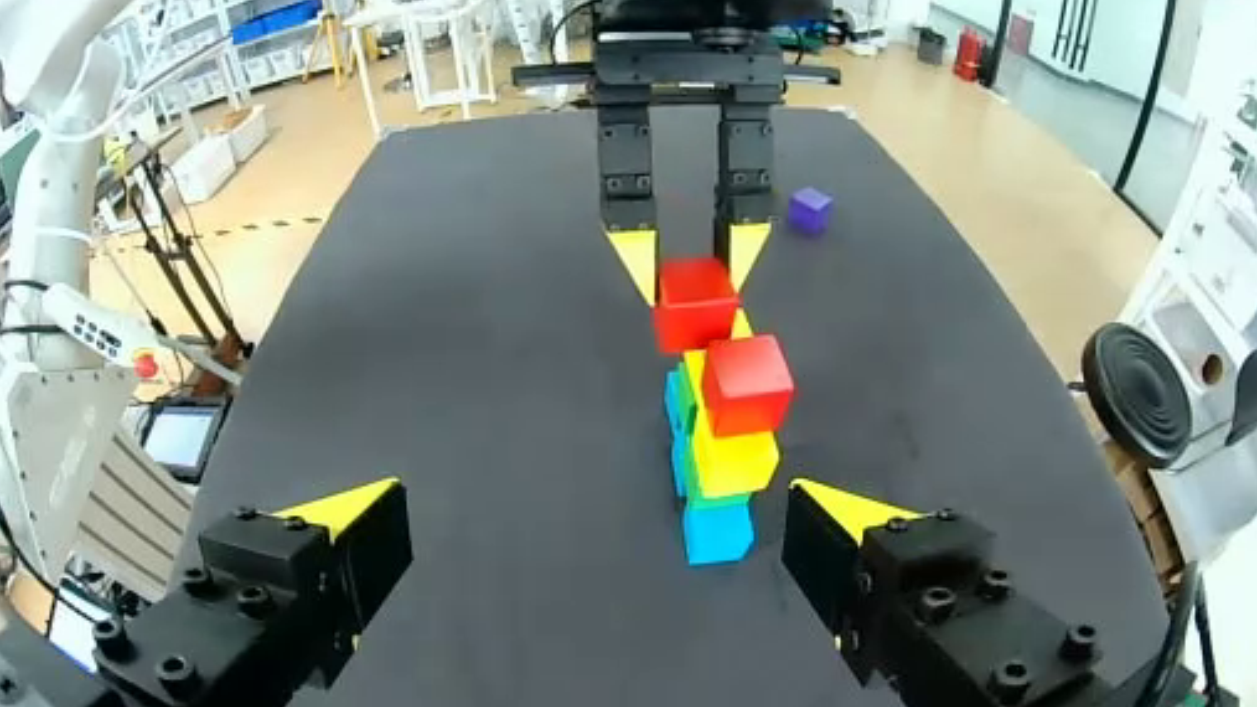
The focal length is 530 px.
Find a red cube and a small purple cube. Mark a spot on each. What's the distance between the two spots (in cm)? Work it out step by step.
Red cube: pixel (745, 383), depth: about 19.9 cm
Small purple cube: pixel (811, 204), depth: about 45.9 cm
Gap across the image: about 18.1 cm
Depth gap = 45.9 - 19.9 = 26.0 cm
Straight-line distance = sqrt(gap across the image^2 + depth gap^2) = sqrt(18.1^2 + 26.0^2) = 31.7 cm
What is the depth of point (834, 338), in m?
0.372
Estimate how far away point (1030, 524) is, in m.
0.239
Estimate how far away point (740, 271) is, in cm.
22.8
